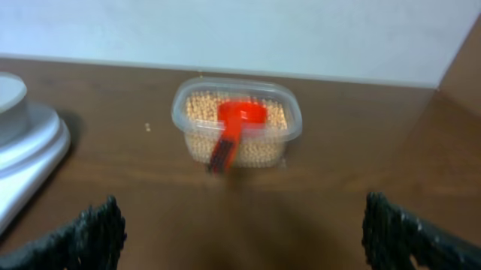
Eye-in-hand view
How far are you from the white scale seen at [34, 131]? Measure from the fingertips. approx. 32.0 centimeters
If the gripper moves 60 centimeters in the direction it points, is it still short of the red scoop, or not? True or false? false
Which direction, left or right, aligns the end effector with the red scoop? right
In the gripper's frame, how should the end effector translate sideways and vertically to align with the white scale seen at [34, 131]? left by 25.0 centimeters; down by 4.9 centimeters
